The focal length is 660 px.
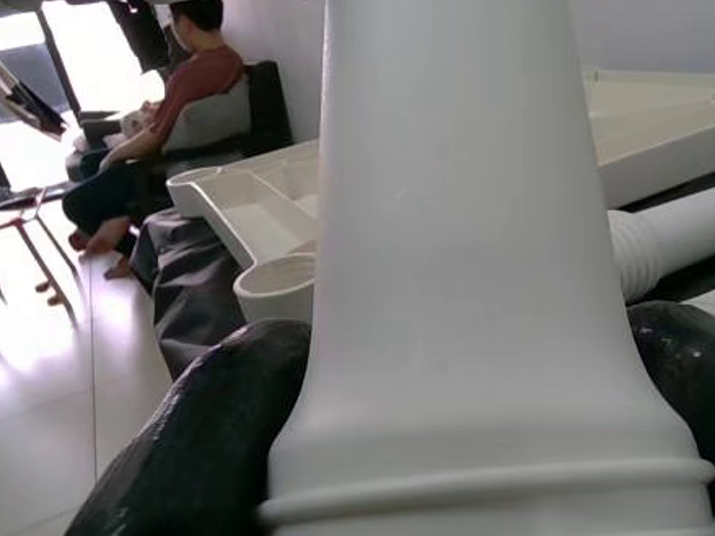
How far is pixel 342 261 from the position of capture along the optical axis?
7.2cm

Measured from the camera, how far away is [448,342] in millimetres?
62

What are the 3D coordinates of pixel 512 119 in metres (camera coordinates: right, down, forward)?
(0.017, -0.016, 0.070)

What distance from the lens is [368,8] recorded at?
80mm

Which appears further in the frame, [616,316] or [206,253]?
[206,253]

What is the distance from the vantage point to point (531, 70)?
73 mm

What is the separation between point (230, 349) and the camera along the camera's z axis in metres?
0.074

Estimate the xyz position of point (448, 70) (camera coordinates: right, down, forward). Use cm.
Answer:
(1.0, -2.2, 7.2)

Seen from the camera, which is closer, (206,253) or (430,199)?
(430,199)

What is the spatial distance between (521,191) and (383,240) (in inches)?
0.60

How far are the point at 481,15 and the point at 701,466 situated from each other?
0.174 feet

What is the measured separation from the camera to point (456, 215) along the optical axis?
6.6cm

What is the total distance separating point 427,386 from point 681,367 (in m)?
0.030

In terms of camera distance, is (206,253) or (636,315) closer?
(636,315)

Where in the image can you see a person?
(170, 111)

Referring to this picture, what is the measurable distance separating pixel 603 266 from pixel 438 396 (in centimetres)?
2.4

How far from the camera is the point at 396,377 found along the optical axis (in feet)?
0.203

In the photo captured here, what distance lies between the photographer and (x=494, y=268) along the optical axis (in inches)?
2.52
